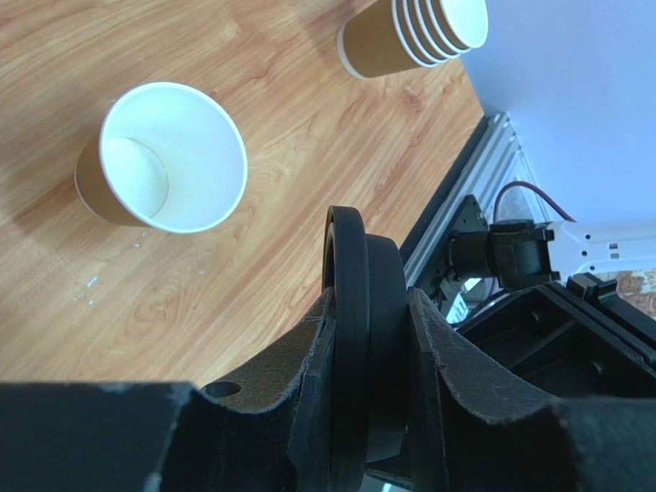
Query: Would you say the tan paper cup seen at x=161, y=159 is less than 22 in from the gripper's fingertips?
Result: Yes.
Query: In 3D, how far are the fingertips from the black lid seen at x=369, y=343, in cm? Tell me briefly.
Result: Straight-line range from the fingertips to the black lid seen at x=369, y=343: 3.2 cm.
